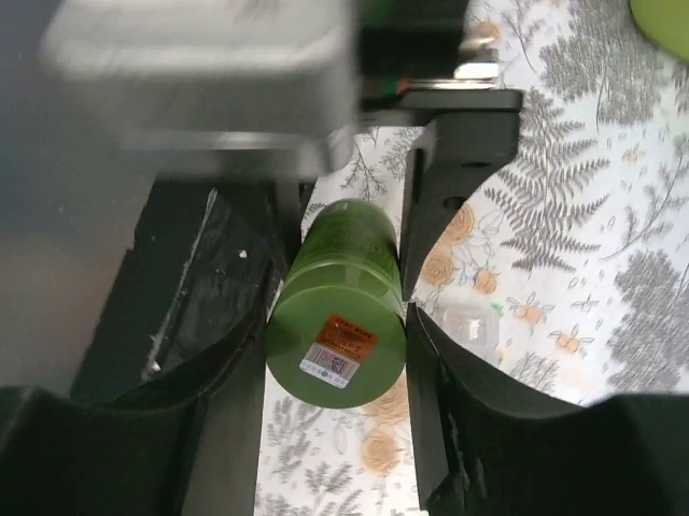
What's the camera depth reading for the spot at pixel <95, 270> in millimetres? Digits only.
349
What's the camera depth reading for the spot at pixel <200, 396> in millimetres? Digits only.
74
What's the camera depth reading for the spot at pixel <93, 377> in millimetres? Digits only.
334
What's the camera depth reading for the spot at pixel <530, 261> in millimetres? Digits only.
333
